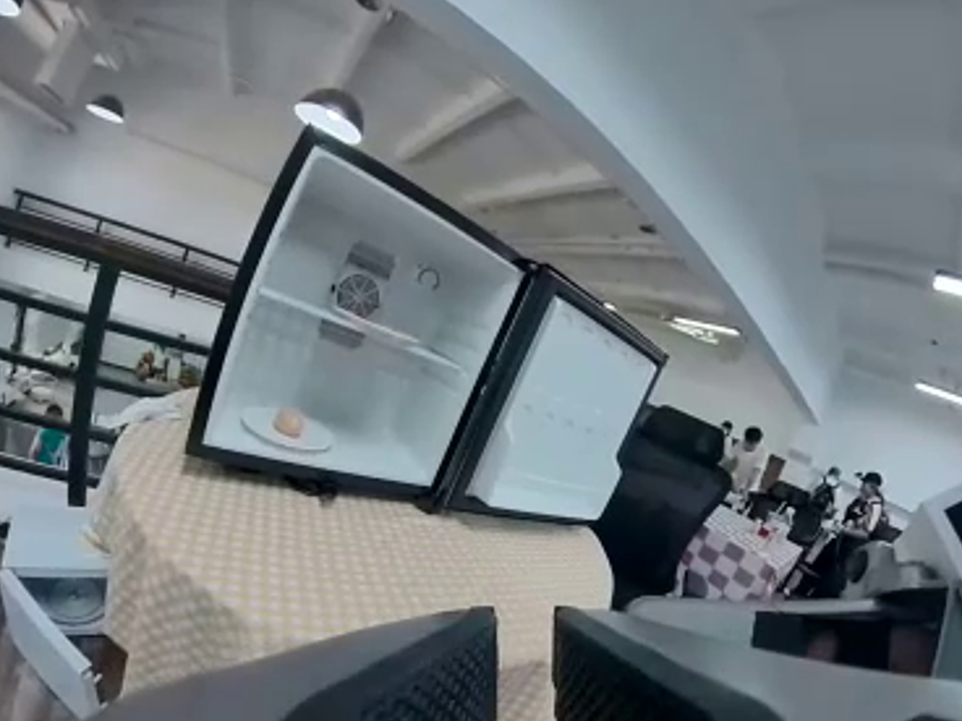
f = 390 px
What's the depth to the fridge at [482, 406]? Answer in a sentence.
The camera sees the fridge at [482, 406] at a depth of 0.670 m.
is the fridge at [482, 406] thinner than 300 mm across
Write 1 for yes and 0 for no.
0
